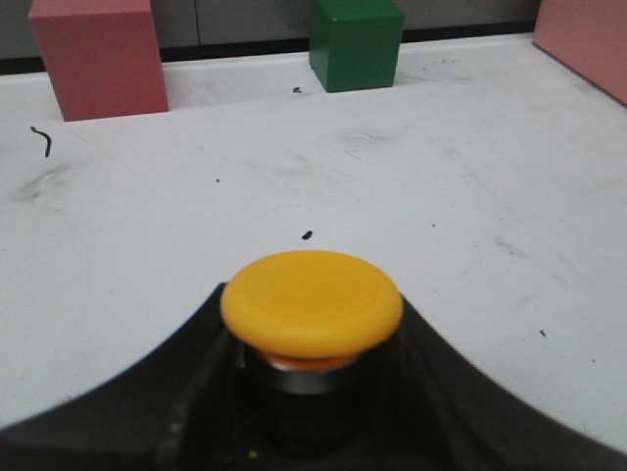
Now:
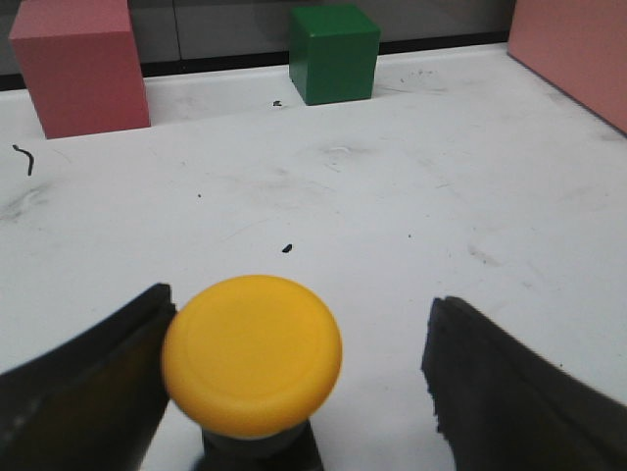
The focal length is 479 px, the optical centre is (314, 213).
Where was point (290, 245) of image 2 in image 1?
[310, 232]
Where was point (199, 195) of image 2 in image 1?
[217, 180]
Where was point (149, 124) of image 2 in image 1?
[167, 108]
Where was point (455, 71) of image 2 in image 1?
[479, 60]
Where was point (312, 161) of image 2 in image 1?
[332, 148]
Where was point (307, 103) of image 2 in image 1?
[327, 90]
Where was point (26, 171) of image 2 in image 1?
[44, 152]
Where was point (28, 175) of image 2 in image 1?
[46, 156]
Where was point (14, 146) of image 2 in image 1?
[32, 128]
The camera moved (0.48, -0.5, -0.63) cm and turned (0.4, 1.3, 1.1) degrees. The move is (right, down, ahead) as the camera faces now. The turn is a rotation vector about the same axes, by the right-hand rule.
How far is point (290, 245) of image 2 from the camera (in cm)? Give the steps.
Match in image 1: (310, 232)
Lens distortion: small
With the camera's turn undone = (310, 232) rotated by (-0.4, -1.3, -1.1) degrees = (300, 236)
Parallax in x = 300 - 290 = 10 px
Pixels from centre = 300 - 314 = -14 px
Depth = (focal length * move right - pixels from centre * move ahead) / parallax = (479 * 0.48 - (-14) * (-0.63)) / 10 = (229.92 - 8.82) / 10 = 221.1 / 10 = 22.1 cm
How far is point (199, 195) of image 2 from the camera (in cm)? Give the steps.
Match in image 1: (217, 180)
Lens distortion: small
With the camera's turn undone = (217, 180) rotated by (-0.4, -1.3, -1.1) degrees = (205, 185)
Parallax in y = 185 - 195 = -10 px
Pixels from centre = 185 - 213 = -28 px
Depth = (focal length * move down - pixels from centre * move ahead) / parallax = (479 * (-0.5) - (-28) * (-0.63)) / (-10) = (-239.5 - 17.64) / (-10) = -257.14 / (-10) = 25.7 cm
